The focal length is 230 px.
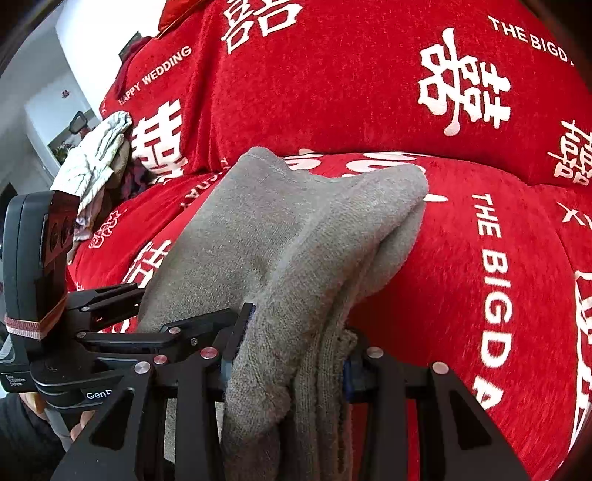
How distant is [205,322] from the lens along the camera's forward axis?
12.7 centimetres

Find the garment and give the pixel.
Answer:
[296, 241]

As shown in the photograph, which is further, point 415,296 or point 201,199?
point 201,199

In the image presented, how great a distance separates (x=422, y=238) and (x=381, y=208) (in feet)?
0.47

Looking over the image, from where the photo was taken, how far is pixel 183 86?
1.559 feet

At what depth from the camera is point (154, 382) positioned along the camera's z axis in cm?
6.5

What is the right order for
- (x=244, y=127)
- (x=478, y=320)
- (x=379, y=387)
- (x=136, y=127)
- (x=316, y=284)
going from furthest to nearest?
(x=136, y=127) > (x=244, y=127) > (x=478, y=320) > (x=316, y=284) > (x=379, y=387)

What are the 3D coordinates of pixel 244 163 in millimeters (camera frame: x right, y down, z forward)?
(-54, -104, 251)

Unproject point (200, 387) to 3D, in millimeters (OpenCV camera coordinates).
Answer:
(-30, 44, 61)

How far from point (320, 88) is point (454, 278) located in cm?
37.7

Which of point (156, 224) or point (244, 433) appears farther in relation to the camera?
point (156, 224)

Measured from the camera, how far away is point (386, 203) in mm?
108

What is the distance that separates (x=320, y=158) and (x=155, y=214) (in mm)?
434

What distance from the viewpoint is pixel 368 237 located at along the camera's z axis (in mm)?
100

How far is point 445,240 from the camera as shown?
0.20 meters

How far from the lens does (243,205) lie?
0.20 metres

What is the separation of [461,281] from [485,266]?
3.6 centimetres

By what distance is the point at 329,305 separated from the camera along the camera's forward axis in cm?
9.3
